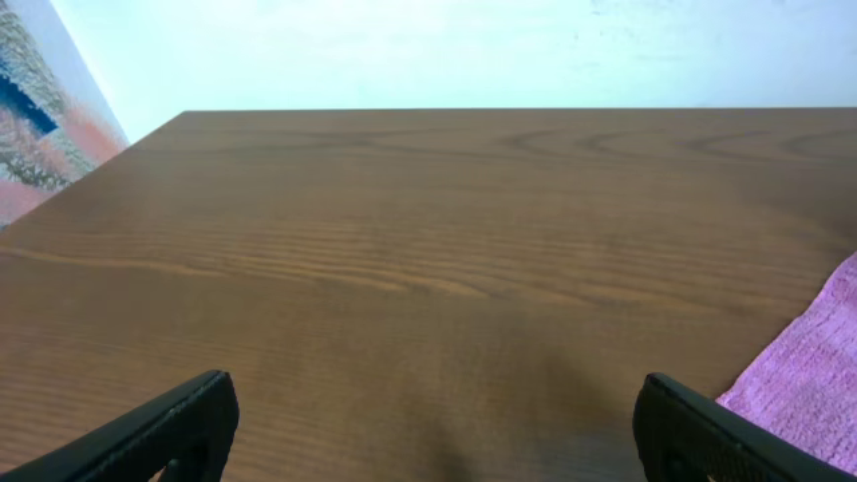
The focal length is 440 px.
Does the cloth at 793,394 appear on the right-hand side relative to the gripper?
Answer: yes
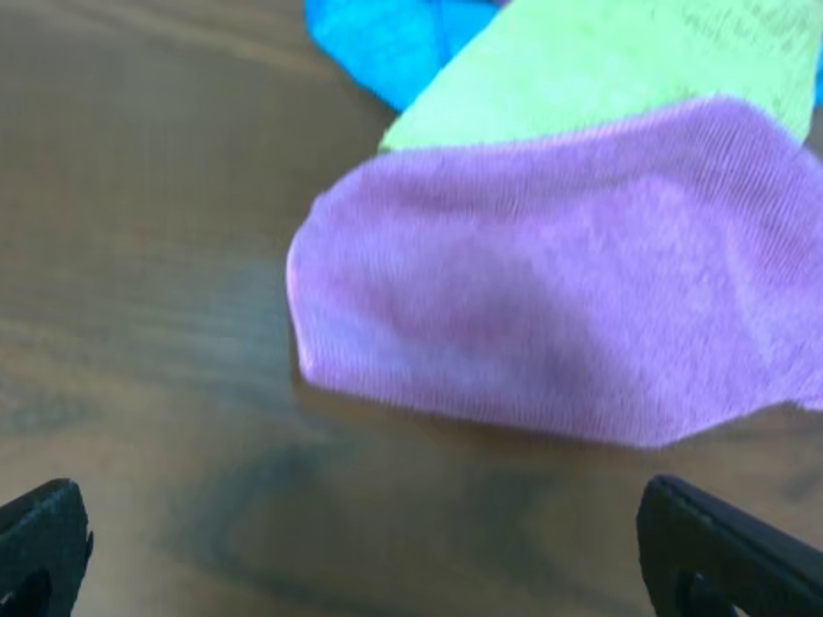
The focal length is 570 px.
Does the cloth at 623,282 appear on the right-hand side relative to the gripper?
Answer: yes
